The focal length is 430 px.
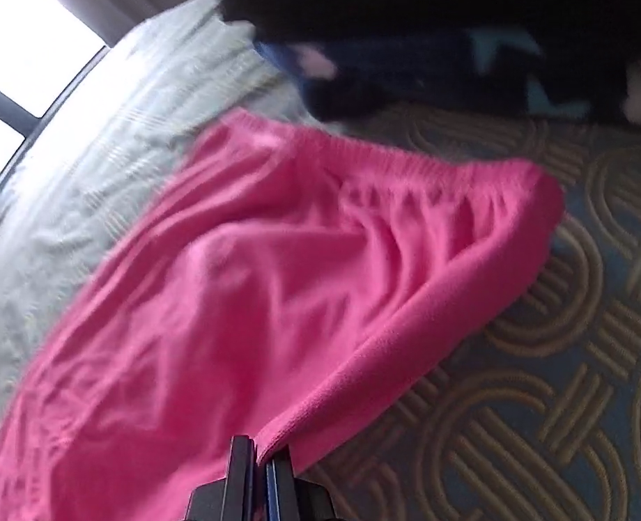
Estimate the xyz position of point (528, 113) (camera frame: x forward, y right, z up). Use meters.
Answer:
(0.199, 0.110, 0.080)

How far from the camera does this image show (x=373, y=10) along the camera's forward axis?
0.187m

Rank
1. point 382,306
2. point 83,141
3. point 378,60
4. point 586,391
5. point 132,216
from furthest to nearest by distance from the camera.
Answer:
1. point 83,141
2. point 132,216
3. point 378,60
4. point 382,306
5. point 586,391

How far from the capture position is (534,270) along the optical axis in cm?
14.4

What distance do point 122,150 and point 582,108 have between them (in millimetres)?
531

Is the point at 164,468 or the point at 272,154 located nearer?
the point at 164,468

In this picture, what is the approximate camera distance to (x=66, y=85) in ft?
6.773

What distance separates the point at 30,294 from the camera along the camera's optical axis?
47.4cm

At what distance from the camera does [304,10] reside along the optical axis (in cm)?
20.2

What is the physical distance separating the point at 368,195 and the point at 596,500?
16.6cm

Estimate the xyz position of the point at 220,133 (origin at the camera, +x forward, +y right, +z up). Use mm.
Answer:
(328, -76, 103)

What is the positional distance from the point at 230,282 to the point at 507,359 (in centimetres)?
14.0

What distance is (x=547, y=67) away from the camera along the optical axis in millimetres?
170

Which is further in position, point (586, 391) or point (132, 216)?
point (132, 216)

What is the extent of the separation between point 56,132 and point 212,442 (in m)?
1.173

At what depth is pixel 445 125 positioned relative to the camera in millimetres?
230

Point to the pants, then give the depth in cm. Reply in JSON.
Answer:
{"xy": [244, 301], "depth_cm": 21.2}

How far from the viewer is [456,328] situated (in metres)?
0.137
